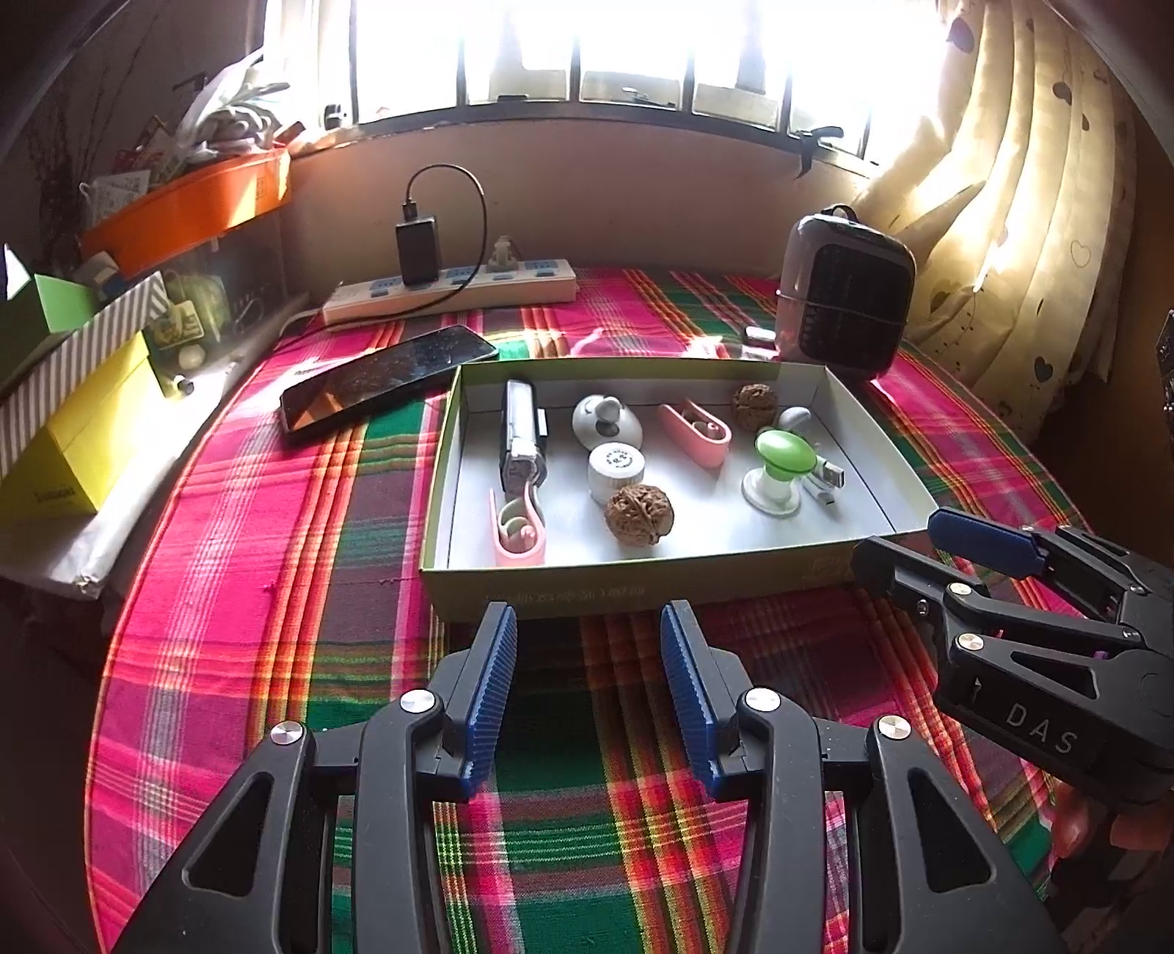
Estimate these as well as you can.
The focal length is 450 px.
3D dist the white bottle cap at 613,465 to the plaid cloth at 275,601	17.3 cm
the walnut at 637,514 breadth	2.9 cm
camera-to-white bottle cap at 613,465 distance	21.0 cm
